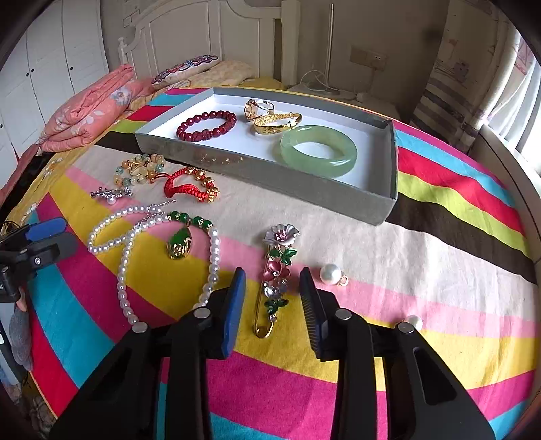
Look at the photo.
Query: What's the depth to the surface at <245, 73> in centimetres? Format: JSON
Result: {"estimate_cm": 84.9}
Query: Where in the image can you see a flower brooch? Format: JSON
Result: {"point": [277, 267]}
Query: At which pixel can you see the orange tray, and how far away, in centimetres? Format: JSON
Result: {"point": null, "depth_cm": null}
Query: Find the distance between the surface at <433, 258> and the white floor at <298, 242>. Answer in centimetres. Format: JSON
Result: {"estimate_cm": null}
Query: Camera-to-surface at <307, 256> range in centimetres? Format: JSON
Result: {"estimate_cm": 13.8}
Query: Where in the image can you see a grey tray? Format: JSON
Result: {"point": [385, 202]}
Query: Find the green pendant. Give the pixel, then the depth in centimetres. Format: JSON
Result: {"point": [180, 243], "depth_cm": 13.7}
